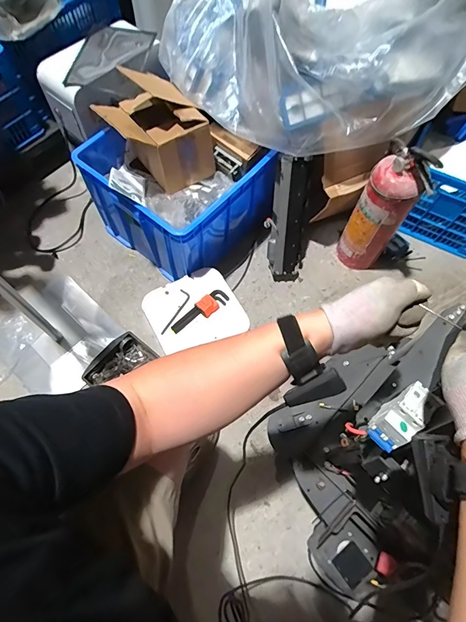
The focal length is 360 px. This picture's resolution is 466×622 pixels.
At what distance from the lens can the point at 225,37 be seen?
93.2 cm

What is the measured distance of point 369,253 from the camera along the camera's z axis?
1098mm

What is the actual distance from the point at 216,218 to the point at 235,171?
0.566 feet

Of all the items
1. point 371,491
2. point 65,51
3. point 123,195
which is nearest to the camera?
point 371,491

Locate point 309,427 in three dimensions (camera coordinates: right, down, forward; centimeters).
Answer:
(17.4, 26.5, 81.7)

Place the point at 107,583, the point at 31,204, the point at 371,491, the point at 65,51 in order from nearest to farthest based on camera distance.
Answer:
the point at 107,583
the point at 371,491
the point at 65,51
the point at 31,204

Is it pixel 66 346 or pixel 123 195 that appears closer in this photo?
pixel 123 195

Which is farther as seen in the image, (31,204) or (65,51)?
(31,204)

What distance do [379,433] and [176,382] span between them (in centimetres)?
25.7

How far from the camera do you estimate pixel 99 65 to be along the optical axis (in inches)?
41.06

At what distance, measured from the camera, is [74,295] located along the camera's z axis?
1.106 m

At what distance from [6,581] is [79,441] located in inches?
4.64

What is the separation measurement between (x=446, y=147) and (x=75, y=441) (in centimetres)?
130.0

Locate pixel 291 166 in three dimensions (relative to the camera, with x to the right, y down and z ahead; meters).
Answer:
(0.156, -0.385, 0.957)

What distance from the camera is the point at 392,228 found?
994 millimetres

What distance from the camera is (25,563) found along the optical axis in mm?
225

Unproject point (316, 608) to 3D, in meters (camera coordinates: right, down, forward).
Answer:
(0.185, 0.657, 0.794)

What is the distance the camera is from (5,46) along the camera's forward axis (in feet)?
3.315

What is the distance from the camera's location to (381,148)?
3.110 feet

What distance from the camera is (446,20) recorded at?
83.8cm

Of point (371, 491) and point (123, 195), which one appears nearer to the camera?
point (371, 491)

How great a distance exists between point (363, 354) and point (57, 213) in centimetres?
109.1

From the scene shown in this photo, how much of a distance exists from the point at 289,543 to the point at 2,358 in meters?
0.896
